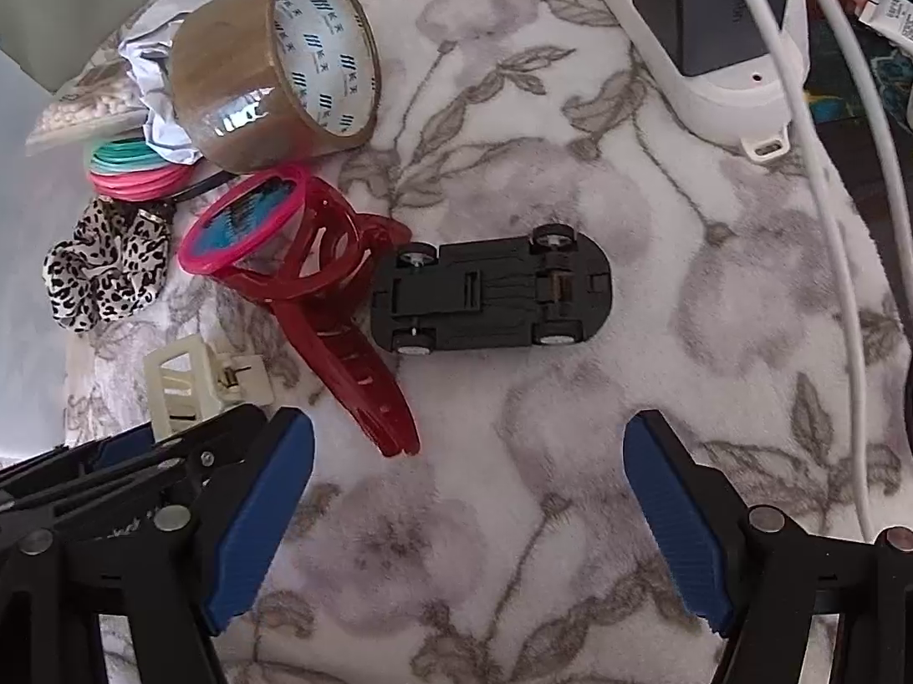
object width the black toy car located at (493, 294):
3.4 cm.
longest extent of the black toy car located at (493, 294):
7.5 cm.
